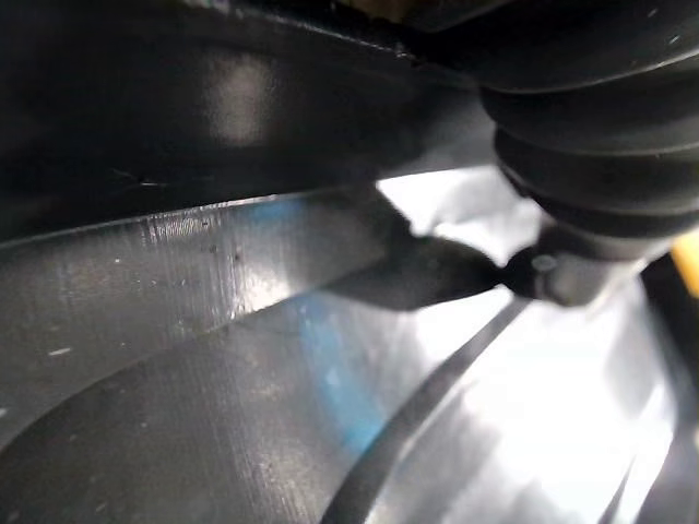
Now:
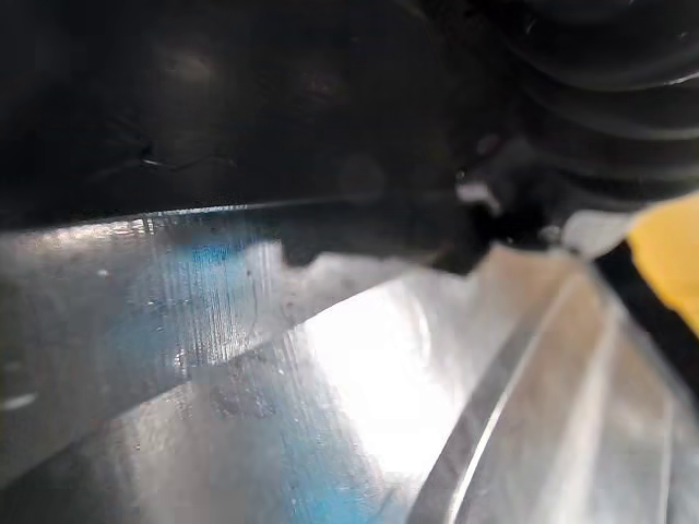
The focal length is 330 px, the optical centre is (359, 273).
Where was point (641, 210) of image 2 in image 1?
on the gripper
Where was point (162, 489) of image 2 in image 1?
out of view
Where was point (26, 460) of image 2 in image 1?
on the gripper
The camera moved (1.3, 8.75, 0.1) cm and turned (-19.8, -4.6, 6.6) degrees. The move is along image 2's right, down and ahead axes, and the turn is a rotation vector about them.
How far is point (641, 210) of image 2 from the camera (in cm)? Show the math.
In image 1: it moves with the camera, so can't triangulate
Estimated depth ≈ 5.7 cm
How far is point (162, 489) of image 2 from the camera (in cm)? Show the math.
In image 1: out of view, so can't triangulate
Estimated depth ≈ 4.2 cm
